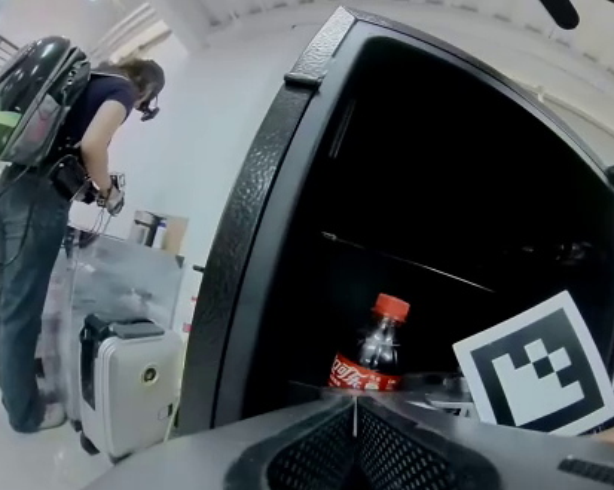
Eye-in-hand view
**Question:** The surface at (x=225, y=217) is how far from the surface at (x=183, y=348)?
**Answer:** Approx. 0.860 m.

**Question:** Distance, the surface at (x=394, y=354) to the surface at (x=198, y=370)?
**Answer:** Approx. 0.128 m.

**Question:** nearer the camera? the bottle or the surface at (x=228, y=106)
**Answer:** The bottle.

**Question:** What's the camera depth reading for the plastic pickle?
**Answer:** Plastic pickle not found.

